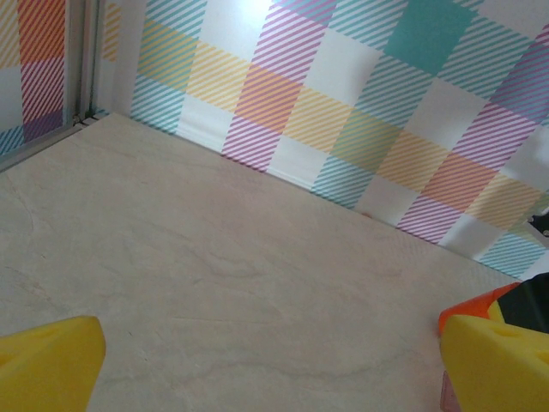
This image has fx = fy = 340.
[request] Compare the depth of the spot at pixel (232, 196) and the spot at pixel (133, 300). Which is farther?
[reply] The spot at pixel (232, 196)
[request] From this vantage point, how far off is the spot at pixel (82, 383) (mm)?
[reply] 84 millimeters
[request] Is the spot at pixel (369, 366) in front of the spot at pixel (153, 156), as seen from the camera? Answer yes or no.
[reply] Yes
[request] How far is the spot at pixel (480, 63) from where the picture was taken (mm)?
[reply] 475 millimeters
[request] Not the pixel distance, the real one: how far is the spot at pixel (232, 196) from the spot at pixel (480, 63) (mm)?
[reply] 407 millimeters
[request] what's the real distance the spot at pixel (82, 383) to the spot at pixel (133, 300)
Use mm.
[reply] 254 millimeters
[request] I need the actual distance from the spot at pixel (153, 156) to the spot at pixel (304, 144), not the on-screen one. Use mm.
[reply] 249 millimeters
